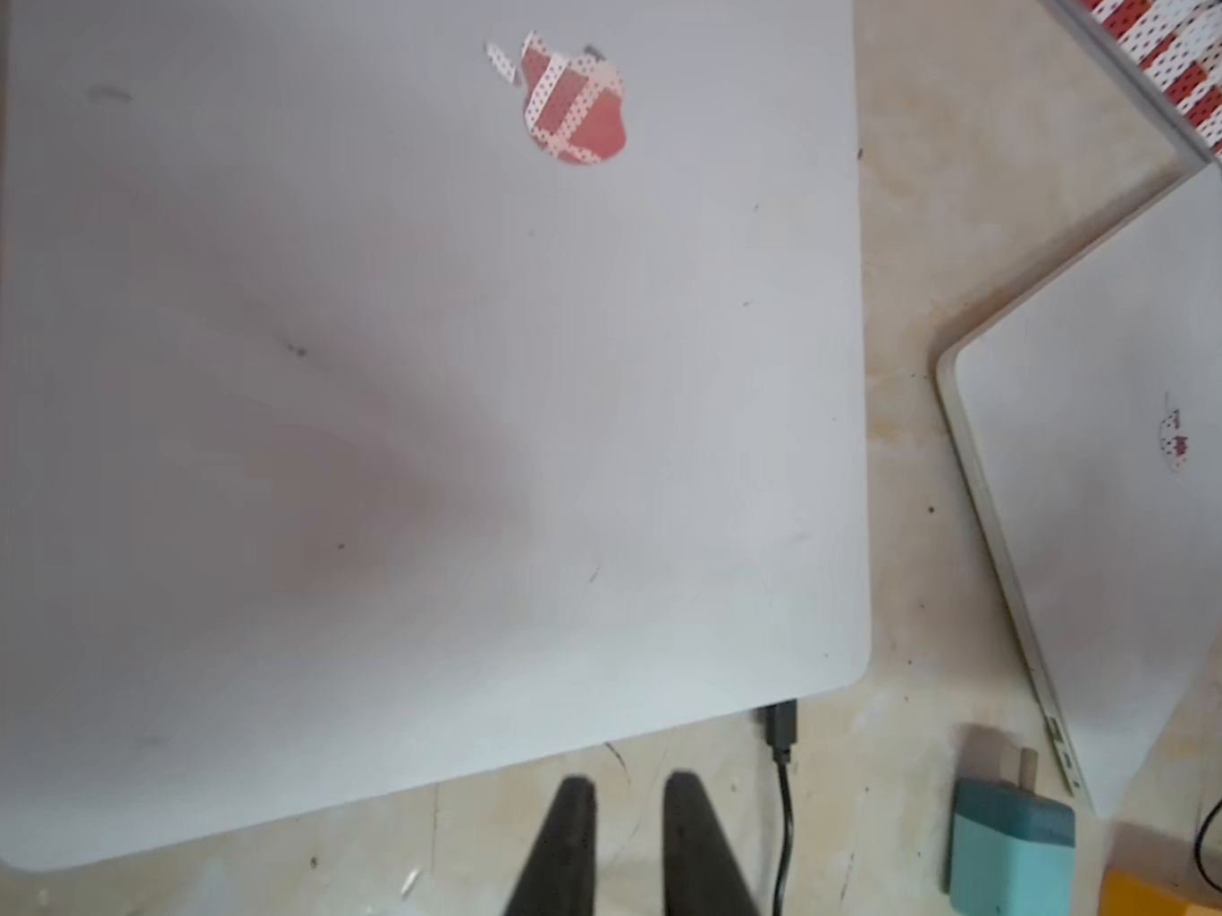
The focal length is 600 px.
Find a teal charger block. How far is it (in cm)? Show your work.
Pixel: (1012, 839)
Edge pixels: (951, 858), (1073, 865)
Span in the image = sqrt((1073 - 951)^2 + (865 - 858)^2) = 122 px
Actual span: about 4.4 cm
Depth = focal length * actual span / span in the image = 600 * 4.4 / 122 = 21.6 cm
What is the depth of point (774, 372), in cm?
18.5
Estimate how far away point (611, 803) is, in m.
0.17
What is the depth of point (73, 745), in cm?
10.6
